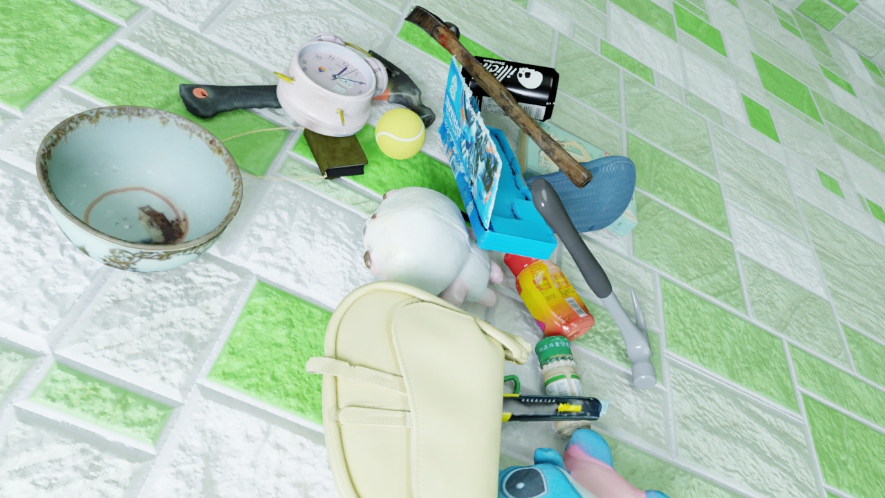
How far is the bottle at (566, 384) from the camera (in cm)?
70.3
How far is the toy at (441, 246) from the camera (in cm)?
70.5
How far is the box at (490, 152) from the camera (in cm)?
74.1
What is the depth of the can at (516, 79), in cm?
95.6
